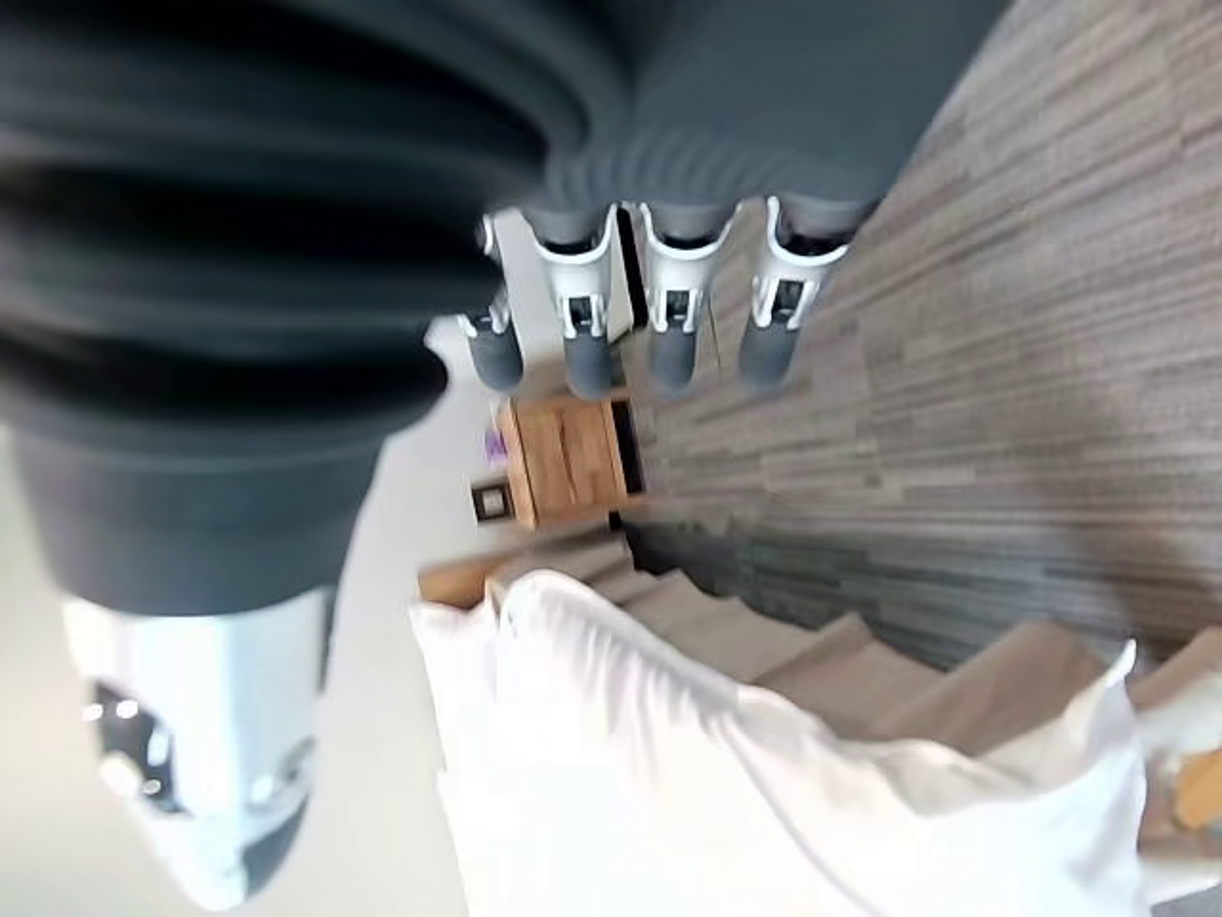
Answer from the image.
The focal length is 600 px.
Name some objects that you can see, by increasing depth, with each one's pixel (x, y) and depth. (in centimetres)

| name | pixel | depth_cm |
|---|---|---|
| white bed sheet | [594, 767] | 69.2 |
| wooden nightstand | [569, 459] | 189.7 |
| small dark picture frame | [493, 501] | 213.0 |

